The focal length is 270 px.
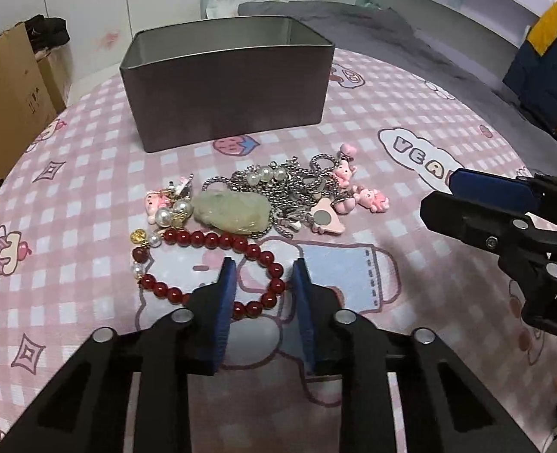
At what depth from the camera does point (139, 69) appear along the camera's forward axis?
117 millimetres

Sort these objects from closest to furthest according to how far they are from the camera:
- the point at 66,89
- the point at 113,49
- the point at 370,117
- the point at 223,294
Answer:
the point at 223,294 < the point at 370,117 < the point at 66,89 < the point at 113,49

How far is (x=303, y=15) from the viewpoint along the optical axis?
95.2cm

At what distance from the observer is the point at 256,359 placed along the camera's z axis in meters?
0.105

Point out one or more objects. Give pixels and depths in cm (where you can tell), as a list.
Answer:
- red bead bracelet [220, 243]
- pink checked tablecloth [392, 237]: 14.6 cm
- pale green jade pendant [233, 211]: 13.7 cm

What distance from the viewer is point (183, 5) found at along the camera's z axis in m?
0.905

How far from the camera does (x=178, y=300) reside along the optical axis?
0.115m

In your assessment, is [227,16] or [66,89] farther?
[227,16]

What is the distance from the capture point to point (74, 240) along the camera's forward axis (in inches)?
4.91

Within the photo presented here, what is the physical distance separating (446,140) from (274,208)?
0.620 ft

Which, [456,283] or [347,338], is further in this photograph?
[456,283]

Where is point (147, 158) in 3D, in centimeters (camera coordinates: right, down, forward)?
(-9.1, -4.6, 16.5)

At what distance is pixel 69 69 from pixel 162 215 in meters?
1.347

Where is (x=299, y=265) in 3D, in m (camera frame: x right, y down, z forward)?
(0.009, 0.017, 0.116)

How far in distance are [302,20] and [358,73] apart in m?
1.028

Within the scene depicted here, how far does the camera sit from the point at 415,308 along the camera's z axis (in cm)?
12.2

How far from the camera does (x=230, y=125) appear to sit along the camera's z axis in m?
0.175
